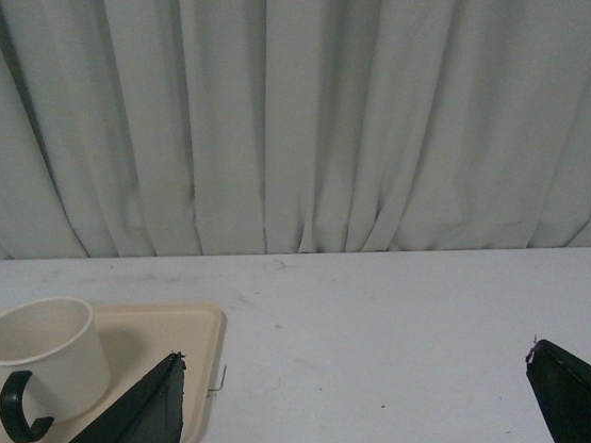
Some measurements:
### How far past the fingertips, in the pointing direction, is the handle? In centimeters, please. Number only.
13.9

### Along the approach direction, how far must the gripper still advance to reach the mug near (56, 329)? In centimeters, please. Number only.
26.1

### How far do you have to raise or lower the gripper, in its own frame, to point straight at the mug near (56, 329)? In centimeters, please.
down: 20.7

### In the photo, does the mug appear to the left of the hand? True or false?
true

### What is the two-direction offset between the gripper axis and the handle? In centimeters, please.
left: 23.0 and down: 19.1

